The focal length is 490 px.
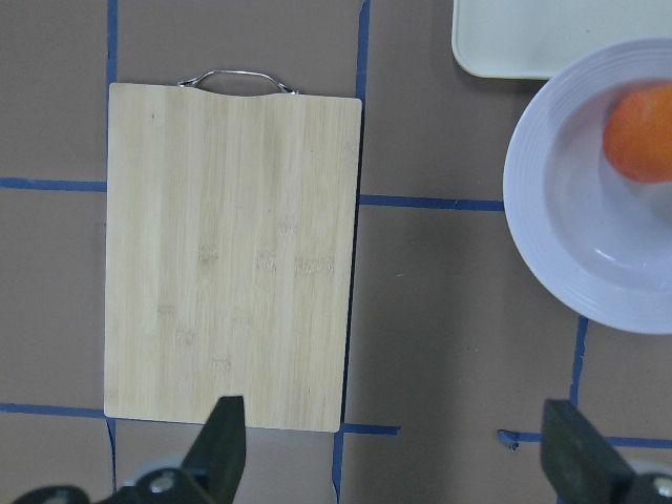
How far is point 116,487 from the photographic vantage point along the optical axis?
520 mm

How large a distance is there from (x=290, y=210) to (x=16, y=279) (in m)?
0.29

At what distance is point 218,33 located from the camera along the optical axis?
46.2 centimetres

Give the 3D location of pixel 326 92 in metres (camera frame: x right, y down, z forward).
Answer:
(-0.012, -0.155, 0.468)

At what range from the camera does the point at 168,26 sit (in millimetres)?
462

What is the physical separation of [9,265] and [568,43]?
0.59 meters

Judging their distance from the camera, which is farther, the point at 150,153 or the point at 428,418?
the point at 428,418

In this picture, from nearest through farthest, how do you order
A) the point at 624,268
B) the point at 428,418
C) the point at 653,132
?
1. the point at 653,132
2. the point at 624,268
3. the point at 428,418

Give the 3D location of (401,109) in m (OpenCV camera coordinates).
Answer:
(0.061, -0.139, 0.469)

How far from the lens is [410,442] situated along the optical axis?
508mm

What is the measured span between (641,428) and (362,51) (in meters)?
0.47

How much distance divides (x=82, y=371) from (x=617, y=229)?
0.55 m

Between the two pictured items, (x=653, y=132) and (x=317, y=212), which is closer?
(x=653, y=132)

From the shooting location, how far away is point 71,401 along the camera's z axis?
0.51 meters

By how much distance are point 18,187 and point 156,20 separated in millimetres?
214

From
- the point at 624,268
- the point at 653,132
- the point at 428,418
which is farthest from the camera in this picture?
the point at 428,418

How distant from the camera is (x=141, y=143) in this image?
1.535 ft

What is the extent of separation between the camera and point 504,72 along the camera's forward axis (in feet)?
1.50

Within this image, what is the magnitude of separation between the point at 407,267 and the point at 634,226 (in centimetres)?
21.5

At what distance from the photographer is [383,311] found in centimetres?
49.3

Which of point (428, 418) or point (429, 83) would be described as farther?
point (428, 418)

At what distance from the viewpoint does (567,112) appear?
0.41 m

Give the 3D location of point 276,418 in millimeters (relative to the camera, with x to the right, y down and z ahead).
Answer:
(-63, 167, 494)
